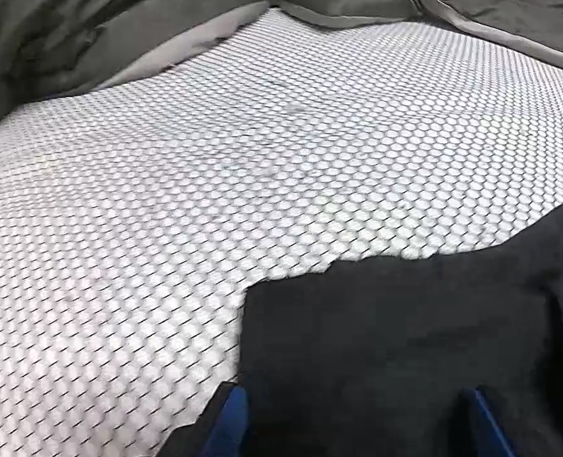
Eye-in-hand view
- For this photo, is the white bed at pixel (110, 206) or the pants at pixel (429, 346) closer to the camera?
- the pants
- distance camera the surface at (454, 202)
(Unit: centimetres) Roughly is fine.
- 23 cm
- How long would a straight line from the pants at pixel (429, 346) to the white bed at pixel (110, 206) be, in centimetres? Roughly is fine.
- 21 cm
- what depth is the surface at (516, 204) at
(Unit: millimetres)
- 230 mm
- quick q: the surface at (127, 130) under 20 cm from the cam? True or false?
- false
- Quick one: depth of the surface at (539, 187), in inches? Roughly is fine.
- 10 in
